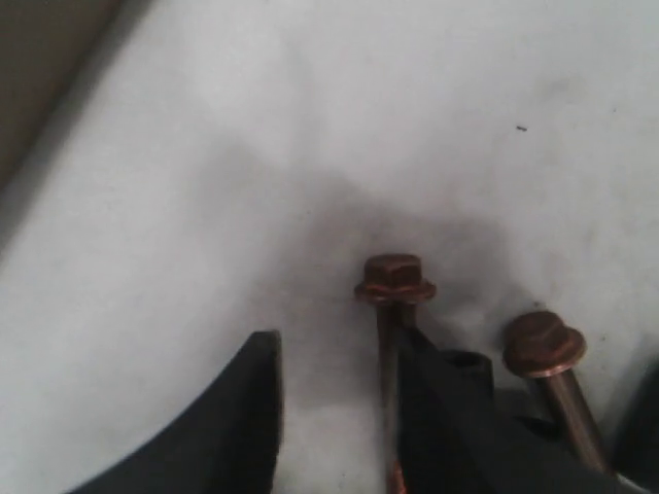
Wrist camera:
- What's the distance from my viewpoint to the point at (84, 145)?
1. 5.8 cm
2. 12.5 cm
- 2
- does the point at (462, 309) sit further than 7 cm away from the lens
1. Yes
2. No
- 1
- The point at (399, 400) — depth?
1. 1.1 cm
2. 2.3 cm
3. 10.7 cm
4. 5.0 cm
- 3
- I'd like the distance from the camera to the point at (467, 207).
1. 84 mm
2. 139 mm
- 2
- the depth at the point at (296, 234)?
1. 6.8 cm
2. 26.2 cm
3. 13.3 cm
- 3
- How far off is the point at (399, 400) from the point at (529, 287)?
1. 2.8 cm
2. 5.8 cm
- 2
